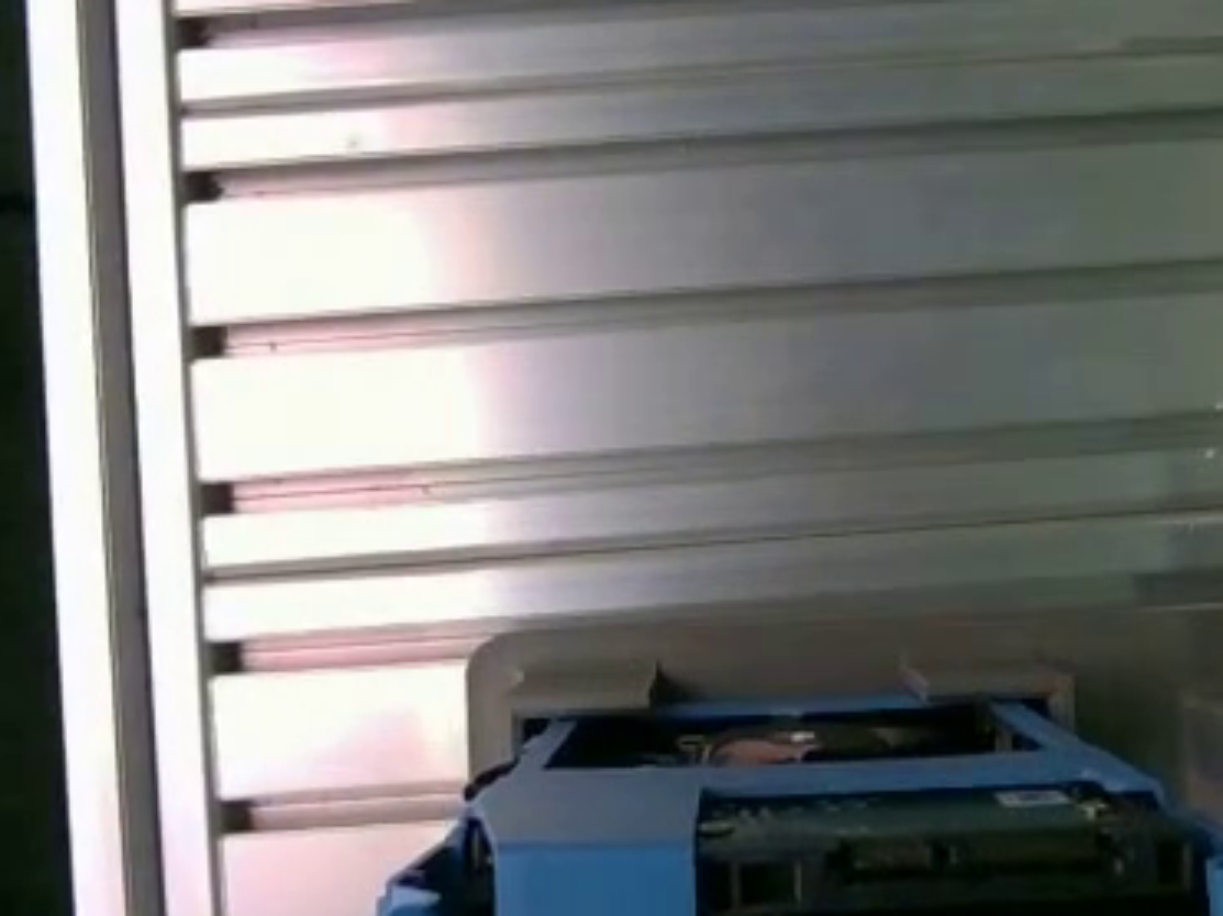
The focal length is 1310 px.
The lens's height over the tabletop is 32.9 cm.
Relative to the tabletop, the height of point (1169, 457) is 0.0 cm.
